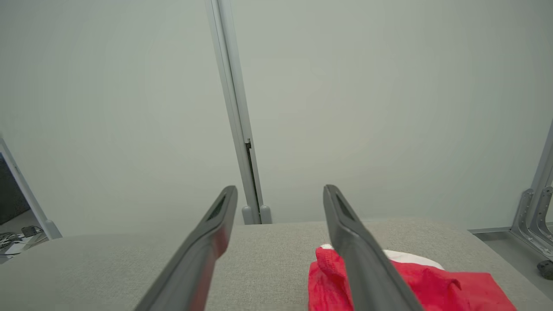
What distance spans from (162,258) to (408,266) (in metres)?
0.420

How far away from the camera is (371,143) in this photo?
69.5cm

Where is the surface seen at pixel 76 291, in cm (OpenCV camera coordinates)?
(-35.5, 21.4, 36.3)

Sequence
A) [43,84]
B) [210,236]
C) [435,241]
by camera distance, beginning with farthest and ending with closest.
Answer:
[43,84], [435,241], [210,236]

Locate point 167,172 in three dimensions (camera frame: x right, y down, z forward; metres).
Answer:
(-0.413, 0.004, 0.810)

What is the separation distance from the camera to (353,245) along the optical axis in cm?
7.5

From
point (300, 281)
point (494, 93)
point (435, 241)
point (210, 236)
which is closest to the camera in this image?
point (210, 236)

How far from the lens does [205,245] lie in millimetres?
74

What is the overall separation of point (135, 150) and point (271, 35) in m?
0.622

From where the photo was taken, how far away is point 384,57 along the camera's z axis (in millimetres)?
609

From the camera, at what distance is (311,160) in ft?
2.417

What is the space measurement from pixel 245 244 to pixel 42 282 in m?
0.420

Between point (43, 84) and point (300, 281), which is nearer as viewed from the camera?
point (300, 281)

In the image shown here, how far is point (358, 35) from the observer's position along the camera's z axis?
0.598 metres

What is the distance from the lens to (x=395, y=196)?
2.455 ft

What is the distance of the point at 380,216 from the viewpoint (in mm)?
780

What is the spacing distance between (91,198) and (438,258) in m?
1.176

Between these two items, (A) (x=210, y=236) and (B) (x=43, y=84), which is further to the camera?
(B) (x=43, y=84)

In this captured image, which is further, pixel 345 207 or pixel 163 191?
pixel 163 191

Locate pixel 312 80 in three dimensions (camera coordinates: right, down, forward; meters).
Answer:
(0.112, -0.280, 0.653)

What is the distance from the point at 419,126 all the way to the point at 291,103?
16.21 inches

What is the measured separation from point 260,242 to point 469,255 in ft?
1.158

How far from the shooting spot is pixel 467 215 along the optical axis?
74.2 cm
